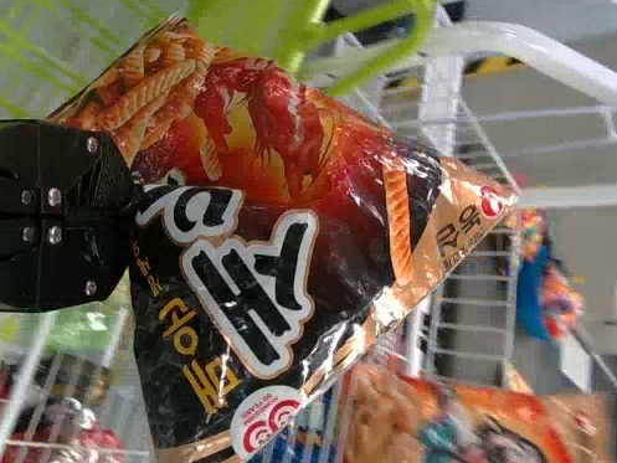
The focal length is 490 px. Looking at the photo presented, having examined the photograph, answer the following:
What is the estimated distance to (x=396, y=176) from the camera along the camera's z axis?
0.557ft

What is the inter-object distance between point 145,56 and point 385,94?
2144 mm

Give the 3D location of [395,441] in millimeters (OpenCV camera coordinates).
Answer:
(71, 172, 406)

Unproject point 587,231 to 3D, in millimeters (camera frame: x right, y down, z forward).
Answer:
(956, -1, 1676)

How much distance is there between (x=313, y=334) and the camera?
154mm

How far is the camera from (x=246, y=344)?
0.492 ft

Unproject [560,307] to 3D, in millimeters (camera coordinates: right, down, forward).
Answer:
(736, 221, 1438)

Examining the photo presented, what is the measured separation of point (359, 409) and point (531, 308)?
118.1 cm

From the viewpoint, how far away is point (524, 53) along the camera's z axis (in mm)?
310

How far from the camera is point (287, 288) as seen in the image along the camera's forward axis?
0.15 m

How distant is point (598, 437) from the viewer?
0.40 metres

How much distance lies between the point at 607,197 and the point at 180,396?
455mm

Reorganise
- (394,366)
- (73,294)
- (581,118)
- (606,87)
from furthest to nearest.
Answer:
(581,118), (394,366), (606,87), (73,294)

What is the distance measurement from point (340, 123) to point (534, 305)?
4.704 feet

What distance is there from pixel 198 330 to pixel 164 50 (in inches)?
4.76

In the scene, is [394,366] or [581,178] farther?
[581,178]

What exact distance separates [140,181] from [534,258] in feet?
4.78

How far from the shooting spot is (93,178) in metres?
0.15

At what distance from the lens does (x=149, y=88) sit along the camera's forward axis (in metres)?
0.20

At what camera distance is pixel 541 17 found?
1.92 metres

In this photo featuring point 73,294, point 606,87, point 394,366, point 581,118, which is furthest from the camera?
point 581,118

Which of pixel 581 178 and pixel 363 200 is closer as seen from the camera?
pixel 363 200

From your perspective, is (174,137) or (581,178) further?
(581,178)
